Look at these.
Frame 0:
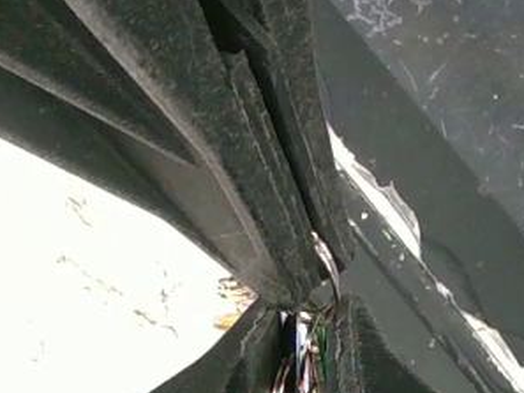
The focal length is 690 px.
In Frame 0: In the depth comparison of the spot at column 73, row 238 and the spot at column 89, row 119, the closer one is the spot at column 89, row 119.
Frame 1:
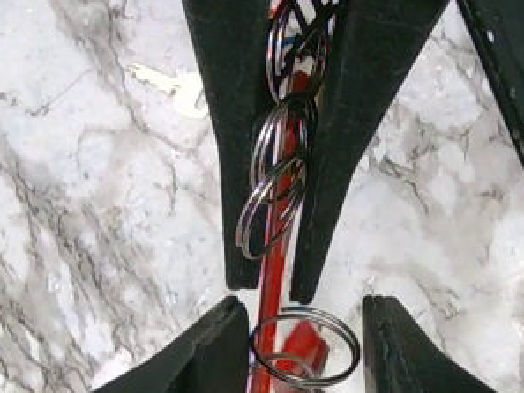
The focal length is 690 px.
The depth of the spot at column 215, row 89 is 13 centimeters.
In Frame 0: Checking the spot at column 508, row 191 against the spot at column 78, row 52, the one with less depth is the spot at column 78, row 52.
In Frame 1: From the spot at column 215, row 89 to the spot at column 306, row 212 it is 3 centimeters.
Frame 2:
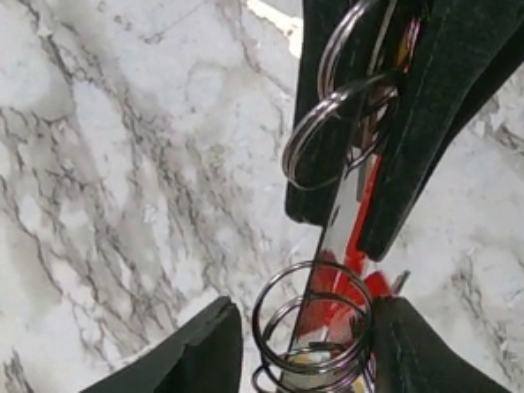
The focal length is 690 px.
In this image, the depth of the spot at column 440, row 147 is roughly 12 centimeters.
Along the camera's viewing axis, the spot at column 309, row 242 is 38 centimeters out.
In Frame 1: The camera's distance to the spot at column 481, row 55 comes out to 39 centimeters.
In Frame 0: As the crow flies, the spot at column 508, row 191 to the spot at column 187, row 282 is 20 centimeters.
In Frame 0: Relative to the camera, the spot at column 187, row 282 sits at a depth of 38 centimeters.
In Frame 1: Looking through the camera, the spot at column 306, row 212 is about 15 centimeters away.
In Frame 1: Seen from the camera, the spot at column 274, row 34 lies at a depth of 13 centimeters.
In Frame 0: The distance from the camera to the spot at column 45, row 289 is 38 centimeters.
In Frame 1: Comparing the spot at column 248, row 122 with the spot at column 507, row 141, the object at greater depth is the spot at column 507, row 141.
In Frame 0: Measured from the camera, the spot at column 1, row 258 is 38 centimeters away.
